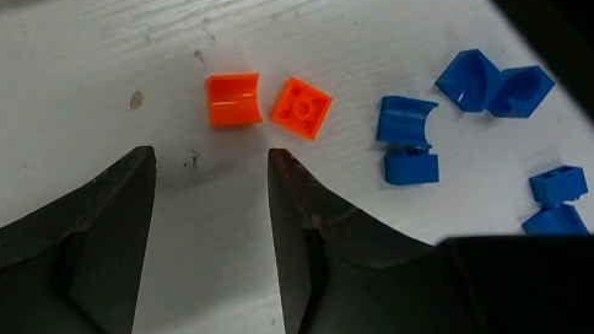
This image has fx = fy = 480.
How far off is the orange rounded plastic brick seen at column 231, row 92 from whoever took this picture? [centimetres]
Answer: I'd estimate 16 cm.
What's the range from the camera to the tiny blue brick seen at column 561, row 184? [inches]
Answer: Approximately 7 in.
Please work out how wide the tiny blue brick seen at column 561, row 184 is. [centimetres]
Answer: Something like 1 cm.
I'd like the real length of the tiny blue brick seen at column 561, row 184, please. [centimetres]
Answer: About 2 cm, I think.
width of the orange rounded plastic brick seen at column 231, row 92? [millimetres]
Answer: I'd say 16 mm.
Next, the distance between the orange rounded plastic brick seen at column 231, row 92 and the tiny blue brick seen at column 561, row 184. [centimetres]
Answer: Looks like 12 cm.
